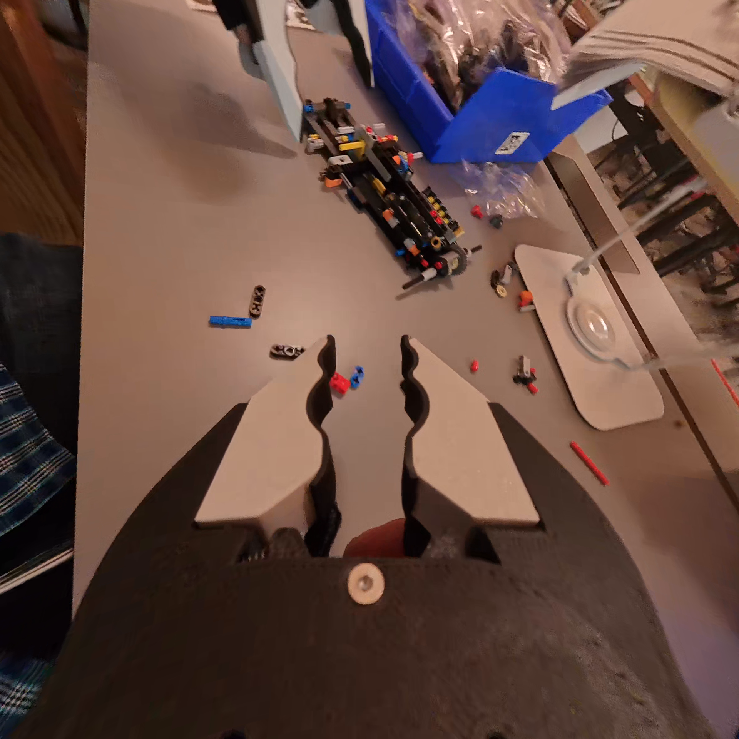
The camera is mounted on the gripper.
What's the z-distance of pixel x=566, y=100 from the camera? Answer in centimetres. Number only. 33.1
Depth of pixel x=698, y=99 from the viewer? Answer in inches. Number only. 9.1
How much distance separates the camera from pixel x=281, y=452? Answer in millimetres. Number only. 77
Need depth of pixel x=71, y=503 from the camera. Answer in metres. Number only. 0.226
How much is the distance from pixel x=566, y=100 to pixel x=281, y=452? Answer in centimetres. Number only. 46.3
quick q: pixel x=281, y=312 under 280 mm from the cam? yes
